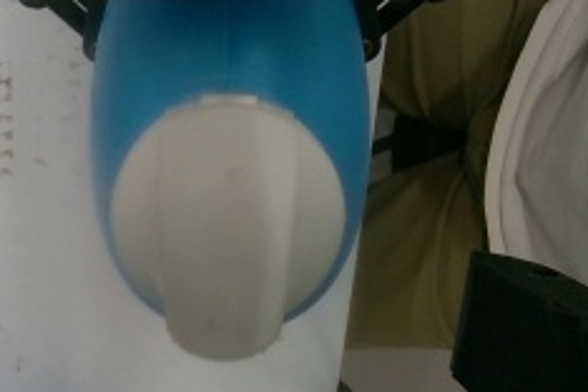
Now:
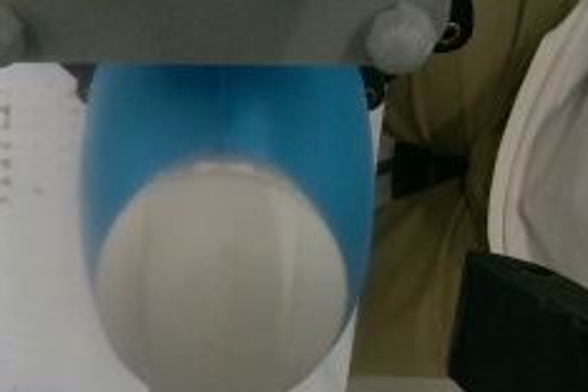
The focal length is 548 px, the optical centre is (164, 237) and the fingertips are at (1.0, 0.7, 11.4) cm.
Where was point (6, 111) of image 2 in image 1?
[7, 84]
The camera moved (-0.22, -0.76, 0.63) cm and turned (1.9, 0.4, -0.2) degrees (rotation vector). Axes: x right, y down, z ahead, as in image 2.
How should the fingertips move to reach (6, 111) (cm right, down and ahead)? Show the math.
Same point in image 1: (7, 84)
Lens distortion: small
With the camera's turn undone = (7, 84) rotated by (-1.9, -0.4, 0.2) degrees = (5, 103)
Disparity in y = 103 − 111 = -8 px, too small to triangulate
Depth by eye ≈ 33.2 cm
Right of the camera = (x − centre x) × depth ÷ focal length = (6 − 164) × 33.2 ÷ 548 = -9.6 cm
Down from the camera = (y − centre y) × depth ÷ focal length = (111 − 237) × 33.2 ÷ 548 = -7.6 cm
Offset = (right, down, depth) − fingertips = (-9.6, -7.6, 33.2) − (1.0, 0.7, 11.4) = (-10.6, -8.3, 21.8) cm
Between the fingers? no
